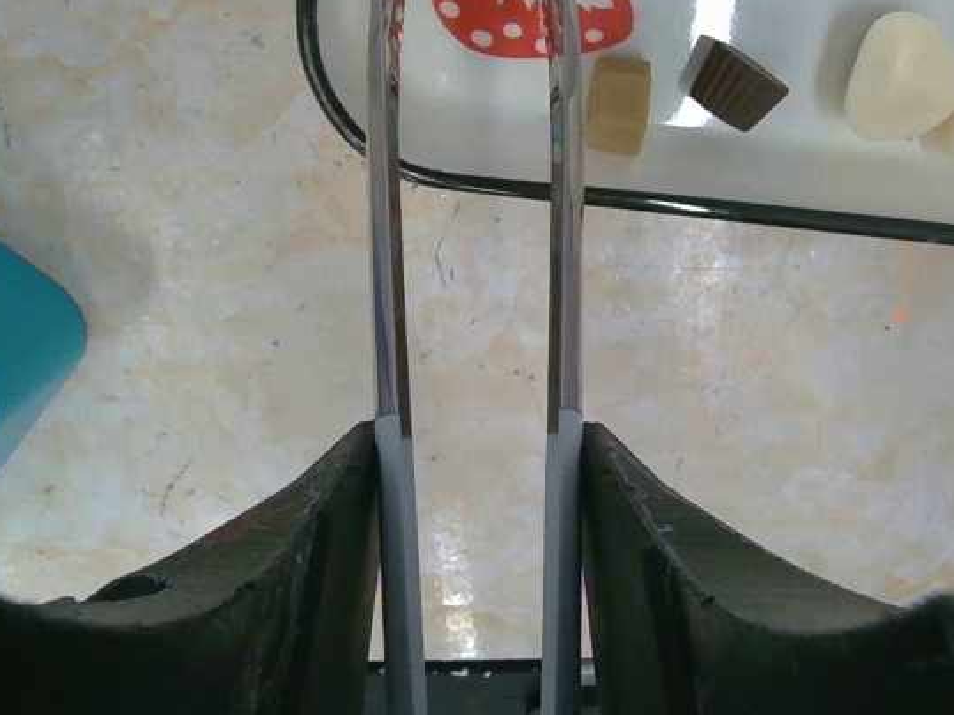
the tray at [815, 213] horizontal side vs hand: Right
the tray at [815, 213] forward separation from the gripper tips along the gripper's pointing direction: 0.094 m
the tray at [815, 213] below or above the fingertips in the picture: Above
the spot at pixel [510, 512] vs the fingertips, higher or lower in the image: Lower
